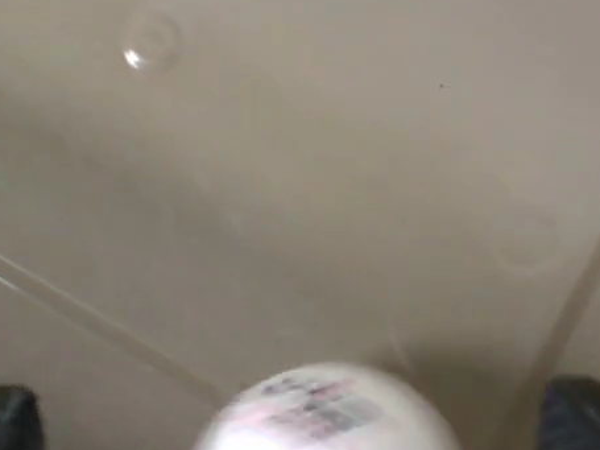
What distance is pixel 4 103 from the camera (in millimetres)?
211

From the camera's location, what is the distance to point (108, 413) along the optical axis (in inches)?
8.13

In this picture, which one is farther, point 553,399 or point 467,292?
point 467,292

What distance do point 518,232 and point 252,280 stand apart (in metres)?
0.05

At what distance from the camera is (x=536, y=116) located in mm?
205

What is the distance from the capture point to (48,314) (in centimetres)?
20.9

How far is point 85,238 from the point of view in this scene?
209mm

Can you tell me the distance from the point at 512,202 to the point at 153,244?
0.06 meters

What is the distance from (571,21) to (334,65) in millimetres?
41

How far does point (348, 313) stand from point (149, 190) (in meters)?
0.04

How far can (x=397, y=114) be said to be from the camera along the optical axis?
206 millimetres

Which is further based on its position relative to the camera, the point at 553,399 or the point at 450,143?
the point at 450,143

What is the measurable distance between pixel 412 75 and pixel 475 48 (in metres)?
0.01

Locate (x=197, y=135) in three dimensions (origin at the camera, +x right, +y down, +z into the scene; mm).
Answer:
(-18, -16, 209)

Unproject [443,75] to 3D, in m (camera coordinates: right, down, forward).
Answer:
(0.025, -0.026, 0.206)

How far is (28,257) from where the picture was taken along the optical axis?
0.21 metres

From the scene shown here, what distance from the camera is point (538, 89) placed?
0.672 ft

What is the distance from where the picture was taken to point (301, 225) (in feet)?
0.68

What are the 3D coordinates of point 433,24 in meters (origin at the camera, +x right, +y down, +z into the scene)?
(0.023, -0.035, 0.206)

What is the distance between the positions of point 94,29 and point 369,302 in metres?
0.07
